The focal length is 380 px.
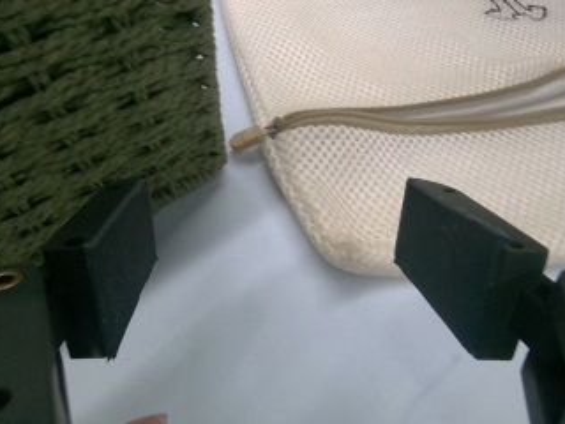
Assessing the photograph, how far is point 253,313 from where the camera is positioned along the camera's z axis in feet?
0.478

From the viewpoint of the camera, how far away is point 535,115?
0.684ft

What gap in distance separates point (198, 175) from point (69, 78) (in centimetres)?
7.0

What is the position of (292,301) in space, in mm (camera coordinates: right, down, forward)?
(3, 35, 150)

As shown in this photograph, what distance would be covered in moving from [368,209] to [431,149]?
2.07 inches

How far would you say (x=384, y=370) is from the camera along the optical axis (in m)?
0.139

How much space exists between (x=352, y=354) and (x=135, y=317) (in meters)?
0.082

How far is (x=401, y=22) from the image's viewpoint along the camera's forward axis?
0.253 metres

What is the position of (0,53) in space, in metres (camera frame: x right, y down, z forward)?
(-0.069, -0.039, 0.088)

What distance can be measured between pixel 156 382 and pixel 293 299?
0.058 meters

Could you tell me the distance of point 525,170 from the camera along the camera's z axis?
19.2 cm

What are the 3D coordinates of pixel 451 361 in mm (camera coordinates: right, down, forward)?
(60, 54, 143)

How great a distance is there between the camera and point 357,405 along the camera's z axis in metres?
0.132

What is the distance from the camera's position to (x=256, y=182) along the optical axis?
0.589ft

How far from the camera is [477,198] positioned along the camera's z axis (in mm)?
181

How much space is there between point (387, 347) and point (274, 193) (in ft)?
0.260

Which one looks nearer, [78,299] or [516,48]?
[78,299]

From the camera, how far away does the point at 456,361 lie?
143mm

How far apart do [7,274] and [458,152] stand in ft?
0.628

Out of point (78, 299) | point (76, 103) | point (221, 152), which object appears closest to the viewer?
point (78, 299)

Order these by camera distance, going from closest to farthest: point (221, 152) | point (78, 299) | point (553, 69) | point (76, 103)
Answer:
point (78, 299) < point (76, 103) < point (221, 152) < point (553, 69)

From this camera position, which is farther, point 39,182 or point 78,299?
point 39,182

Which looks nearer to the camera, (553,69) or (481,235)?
(481,235)
